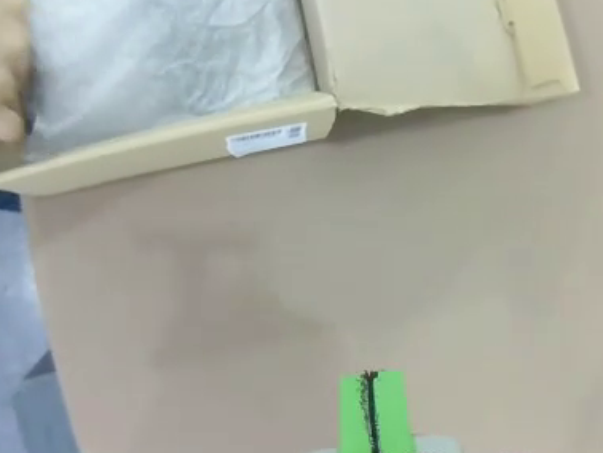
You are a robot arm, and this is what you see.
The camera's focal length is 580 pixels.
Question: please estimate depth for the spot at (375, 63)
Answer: 32.7 centimeters

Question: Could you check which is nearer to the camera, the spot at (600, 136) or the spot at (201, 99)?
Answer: The spot at (201, 99)

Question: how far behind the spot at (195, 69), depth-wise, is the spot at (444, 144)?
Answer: 8.6 centimeters

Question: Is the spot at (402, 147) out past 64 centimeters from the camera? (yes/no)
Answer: No

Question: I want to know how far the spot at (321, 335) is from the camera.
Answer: 43.5 centimeters

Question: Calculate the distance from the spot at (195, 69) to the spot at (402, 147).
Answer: 17.3 centimeters

